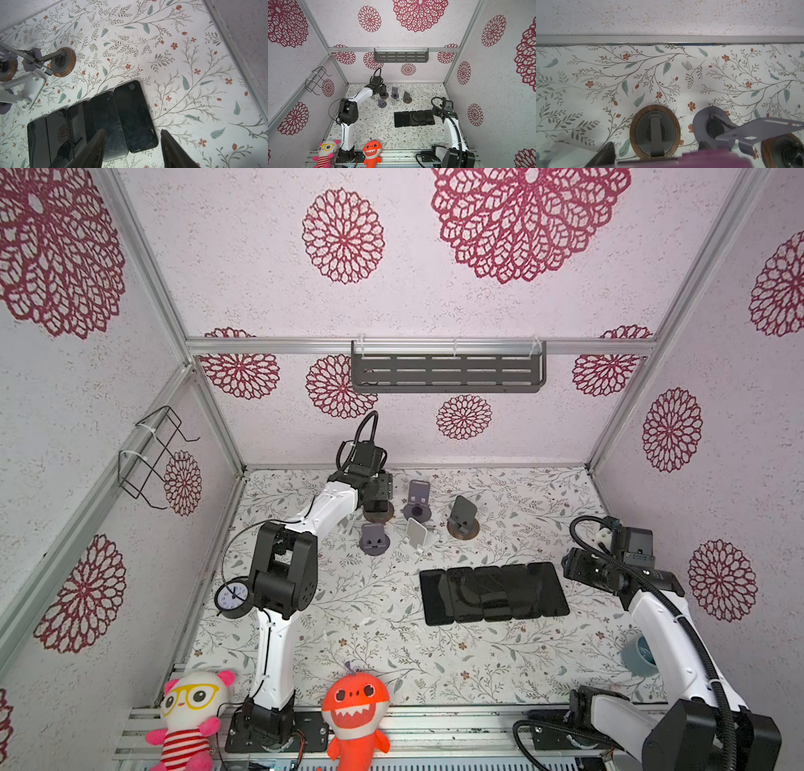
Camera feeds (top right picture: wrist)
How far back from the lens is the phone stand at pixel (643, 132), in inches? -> 7.5 in.
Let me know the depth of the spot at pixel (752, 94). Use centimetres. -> 26.8 cm.
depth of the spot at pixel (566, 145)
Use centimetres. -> 16.6 cm.
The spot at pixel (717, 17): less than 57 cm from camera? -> Yes.
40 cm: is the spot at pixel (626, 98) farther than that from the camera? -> No.
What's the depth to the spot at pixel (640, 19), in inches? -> 9.9 in.
